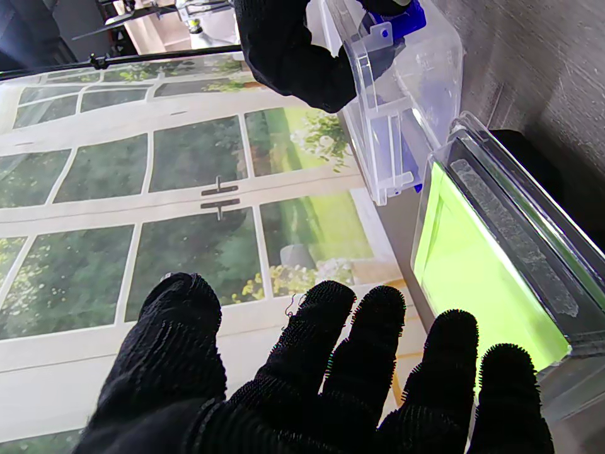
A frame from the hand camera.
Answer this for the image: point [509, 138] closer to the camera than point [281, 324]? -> Yep
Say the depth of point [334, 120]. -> 80.3 cm
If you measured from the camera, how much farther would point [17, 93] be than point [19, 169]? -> 21.4 cm
